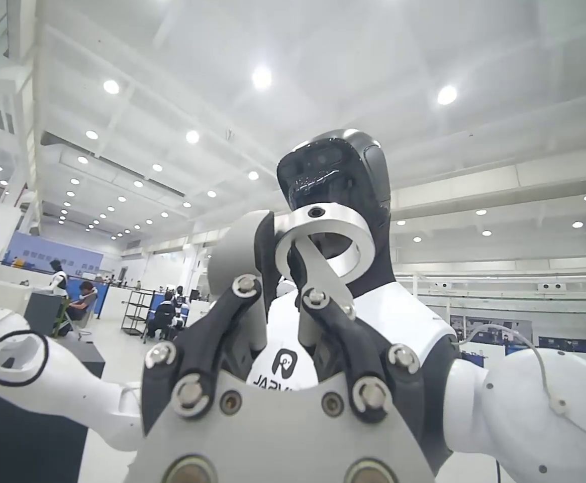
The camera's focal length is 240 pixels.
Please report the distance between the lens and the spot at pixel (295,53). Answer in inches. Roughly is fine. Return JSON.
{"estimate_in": 144}

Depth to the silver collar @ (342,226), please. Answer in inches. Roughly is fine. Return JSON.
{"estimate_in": 5}

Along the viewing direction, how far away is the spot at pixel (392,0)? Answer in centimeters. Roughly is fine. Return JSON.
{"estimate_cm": 295}

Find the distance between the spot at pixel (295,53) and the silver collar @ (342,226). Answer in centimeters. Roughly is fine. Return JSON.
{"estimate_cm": 461}

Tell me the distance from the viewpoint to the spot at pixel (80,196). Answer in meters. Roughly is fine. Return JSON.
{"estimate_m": 6.95}

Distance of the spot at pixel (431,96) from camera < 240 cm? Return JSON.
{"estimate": false}

